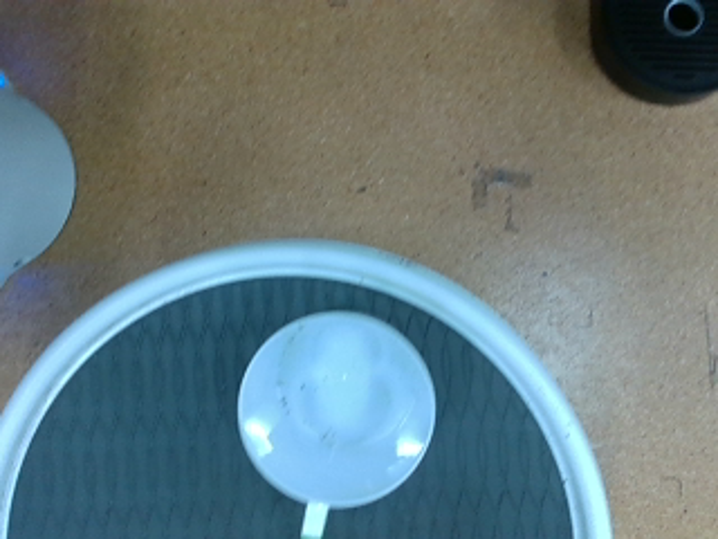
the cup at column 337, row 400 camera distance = 323 mm
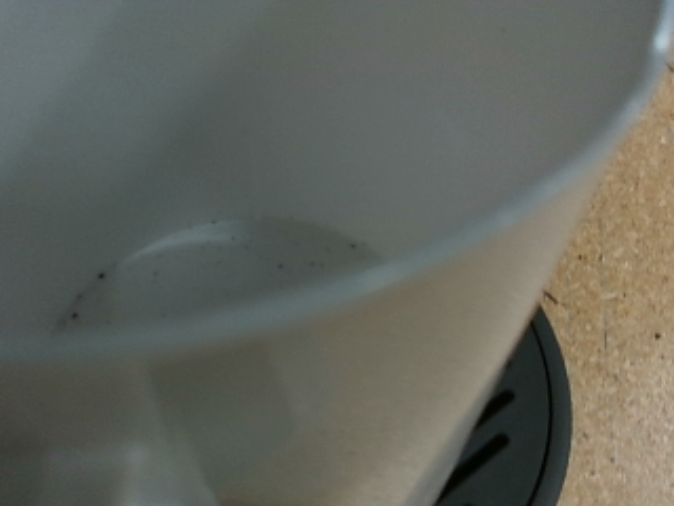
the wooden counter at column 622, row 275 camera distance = 213 mm
